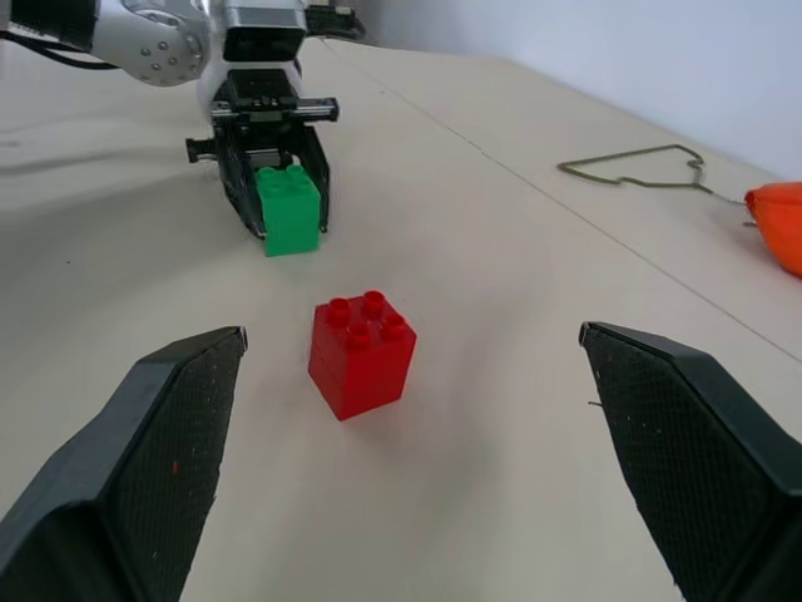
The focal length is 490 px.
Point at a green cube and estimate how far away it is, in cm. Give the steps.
Pixel: (288, 193)
Endpoints: (286, 169), (295, 252)
Span in pixels = √((295 - 286)² + (252 - 169)²) = 83 px
Actual span ≈ 4.8 cm
Depth = focal length × actual span / span in pixels = 490 × 4.8 / 83 = 28.3 cm
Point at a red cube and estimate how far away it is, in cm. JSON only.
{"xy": [364, 341], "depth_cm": 18.6}
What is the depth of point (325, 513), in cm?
17.0
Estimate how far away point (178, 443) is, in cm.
7.0
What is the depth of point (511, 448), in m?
0.206
